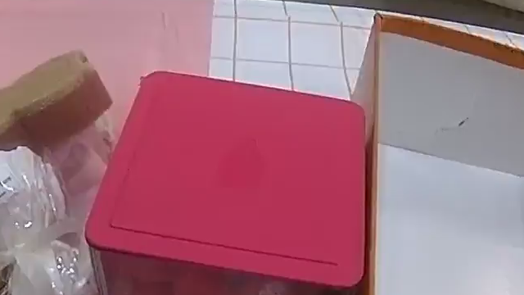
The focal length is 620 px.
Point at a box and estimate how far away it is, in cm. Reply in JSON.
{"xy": [225, 229], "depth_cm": 26.2}
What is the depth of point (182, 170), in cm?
27.9
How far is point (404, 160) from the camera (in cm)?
45.8
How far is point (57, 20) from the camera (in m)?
0.537
